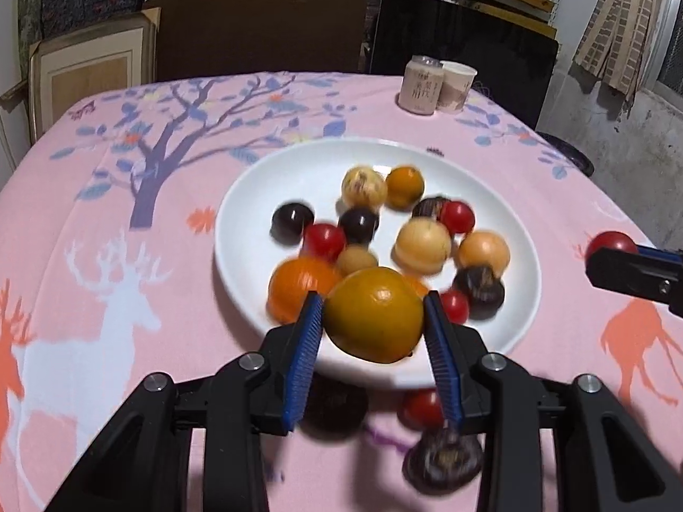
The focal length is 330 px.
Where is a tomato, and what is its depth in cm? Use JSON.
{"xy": [610, 242], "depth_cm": 12.4}
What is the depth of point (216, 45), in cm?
100.9
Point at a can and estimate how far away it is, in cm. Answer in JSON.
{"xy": [419, 84], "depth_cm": 48.7}
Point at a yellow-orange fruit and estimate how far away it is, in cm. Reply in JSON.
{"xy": [373, 314], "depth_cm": 10.6}
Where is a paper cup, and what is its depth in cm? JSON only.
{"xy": [456, 85], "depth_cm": 51.3}
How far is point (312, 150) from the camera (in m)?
0.313
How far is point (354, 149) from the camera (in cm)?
33.3
